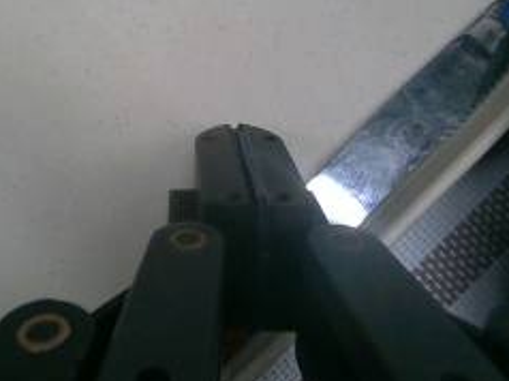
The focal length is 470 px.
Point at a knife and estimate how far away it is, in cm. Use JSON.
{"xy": [433, 103], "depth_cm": 11.2}
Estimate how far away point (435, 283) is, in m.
0.108
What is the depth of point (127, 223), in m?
0.116
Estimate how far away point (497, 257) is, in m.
0.108
